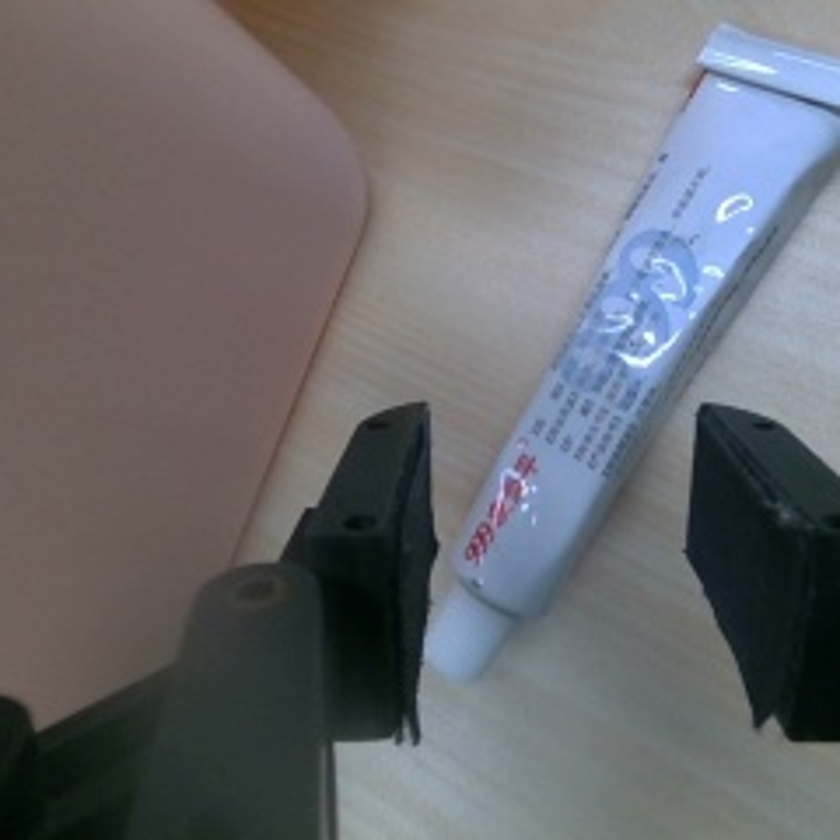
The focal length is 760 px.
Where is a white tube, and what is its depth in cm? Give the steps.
Location: (645, 334)
Endpoints: (456, 568), (813, 53)
Apparent span = √((813 - 456)² + (568 - 53)²) = 627 px
Actual span ≈ 10.9 cm
Distance from the camera = focal length · actual span / apparent span = 760 · 10.9 / 627 = 13.2 cm
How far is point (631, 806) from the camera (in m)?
0.151
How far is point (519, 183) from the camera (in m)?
0.153
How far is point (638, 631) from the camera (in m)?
0.150
